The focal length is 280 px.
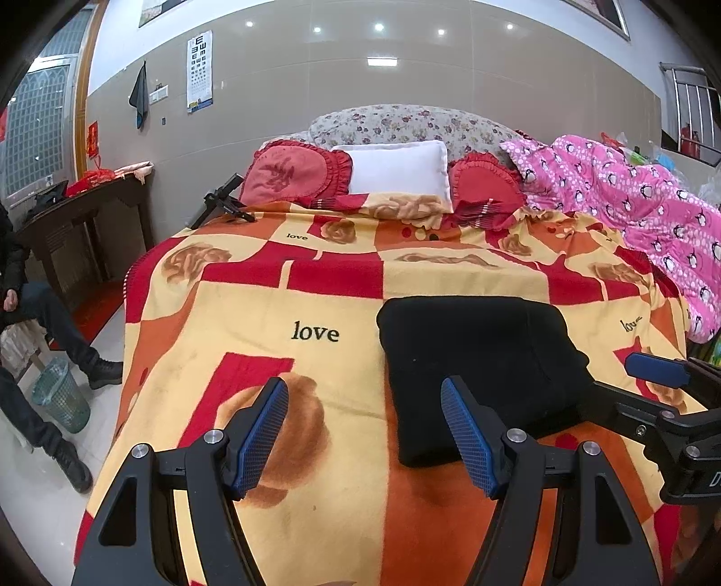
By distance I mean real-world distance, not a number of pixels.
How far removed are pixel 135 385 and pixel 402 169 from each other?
0.959 metres

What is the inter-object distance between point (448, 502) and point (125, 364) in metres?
0.608

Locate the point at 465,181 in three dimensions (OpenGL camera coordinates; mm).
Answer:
(356, 445, -863)

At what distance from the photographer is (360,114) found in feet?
3.110

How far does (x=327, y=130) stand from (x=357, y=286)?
2.993 feet

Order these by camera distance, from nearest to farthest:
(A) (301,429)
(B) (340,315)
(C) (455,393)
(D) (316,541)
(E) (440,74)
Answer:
(C) (455,393), (D) (316,541), (A) (301,429), (B) (340,315), (E) (440,74)

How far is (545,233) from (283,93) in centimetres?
127.9

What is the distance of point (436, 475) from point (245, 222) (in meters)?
0.823

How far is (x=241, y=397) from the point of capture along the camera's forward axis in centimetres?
26.0

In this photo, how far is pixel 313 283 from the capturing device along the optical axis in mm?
398

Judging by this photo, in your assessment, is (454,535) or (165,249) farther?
(165,249)

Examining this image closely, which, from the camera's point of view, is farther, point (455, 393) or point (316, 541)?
point (316, 541)

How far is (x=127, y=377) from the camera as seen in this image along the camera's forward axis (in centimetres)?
39.5

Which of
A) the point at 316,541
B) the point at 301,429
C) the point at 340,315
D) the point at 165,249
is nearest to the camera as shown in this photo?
the point at 316,541

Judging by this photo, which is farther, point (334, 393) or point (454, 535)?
point (334, 393)

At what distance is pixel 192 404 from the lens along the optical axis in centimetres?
24.7

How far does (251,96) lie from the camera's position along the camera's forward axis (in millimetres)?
1031

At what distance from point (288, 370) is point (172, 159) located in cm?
167.5

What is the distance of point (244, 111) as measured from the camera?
3.529 feet

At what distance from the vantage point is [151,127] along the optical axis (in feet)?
3.510

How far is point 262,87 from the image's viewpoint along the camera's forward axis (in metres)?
1.006

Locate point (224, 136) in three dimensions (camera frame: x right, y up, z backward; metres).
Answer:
(-0.717, 0.910, -1.147)

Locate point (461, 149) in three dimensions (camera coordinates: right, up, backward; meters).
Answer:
(0.377, 0.613, -0.909)
